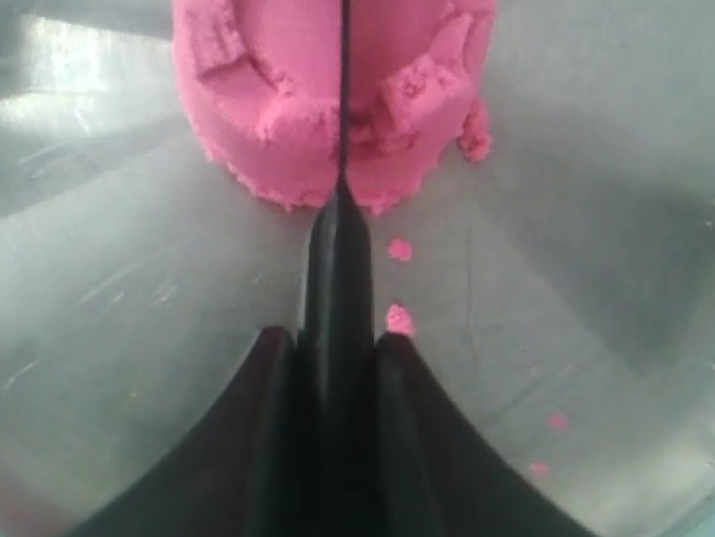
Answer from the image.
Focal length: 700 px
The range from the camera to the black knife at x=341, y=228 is 122 millimetres.
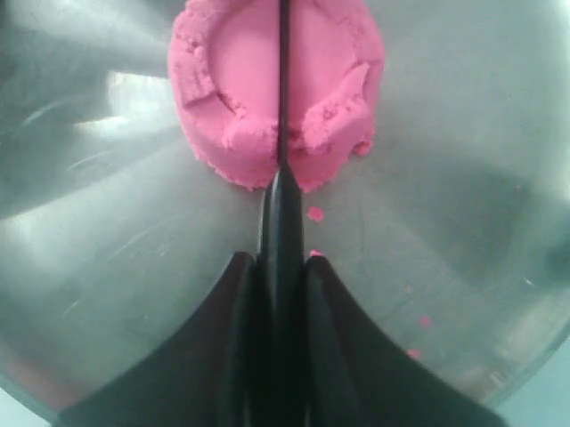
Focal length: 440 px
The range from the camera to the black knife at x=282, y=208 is 121 millimetres.
